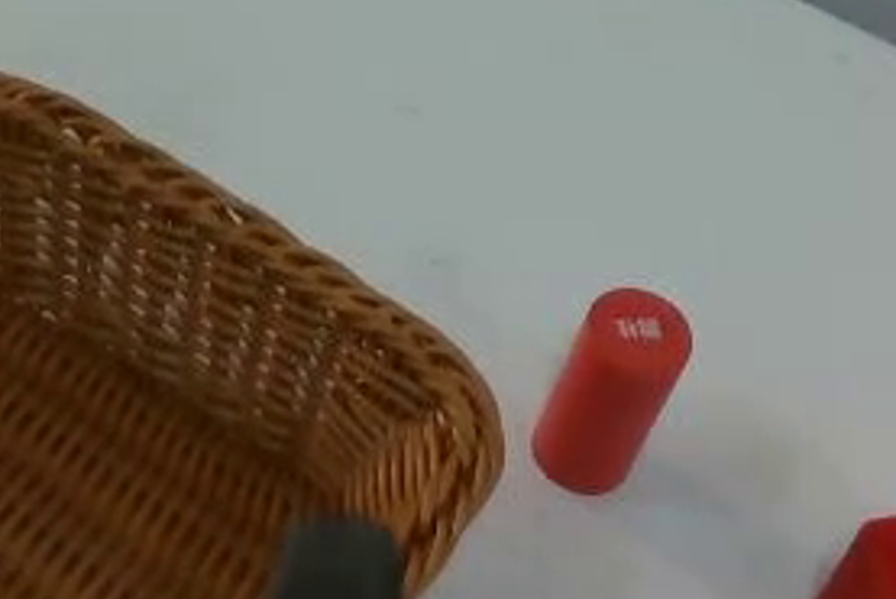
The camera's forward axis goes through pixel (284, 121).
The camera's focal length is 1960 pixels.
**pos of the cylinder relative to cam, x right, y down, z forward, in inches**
(3.5, 2.9, 20.9)

